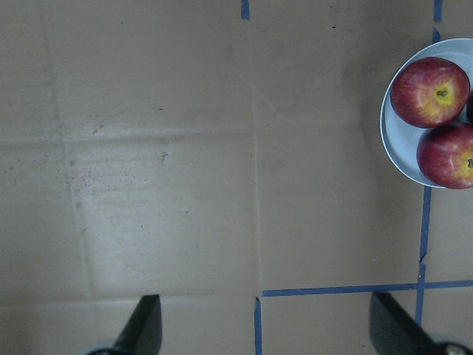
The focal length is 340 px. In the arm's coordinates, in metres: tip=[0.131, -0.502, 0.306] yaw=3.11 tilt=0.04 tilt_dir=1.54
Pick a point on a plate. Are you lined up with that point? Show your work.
Plate: at (400, 136)
Going straight down, the gripper lands at: (248, 189)
Offset right in the image ≈ 0.193 m
Offset up in the image ≈ 0.066 m
Image right, in the arm's axes = (cos(yaw), sin(yaw)) = (cos(3.11), sin(3.11)) = (-1.000, 0.032)
Image up, in the arm's axes = (-sin(yaw), cos(yaw)) = (-0.032, -1.000)
Move = offset right × image right + offset up × image up = 0.193 × (-1.000, 0.032) + 0.066 × (-0.032, -1.000) = (-0.195, -0.060) m
Goal = tip + move = (0.131, -0.502) + (-0.195, -0.060) = (-0.064, -0.562) m
Length of the move = √((-0.195)² + (-0.060)²) = 0.204 m
Lined up (within 0.02 m)? 0.204 ≥ 0.02, so no
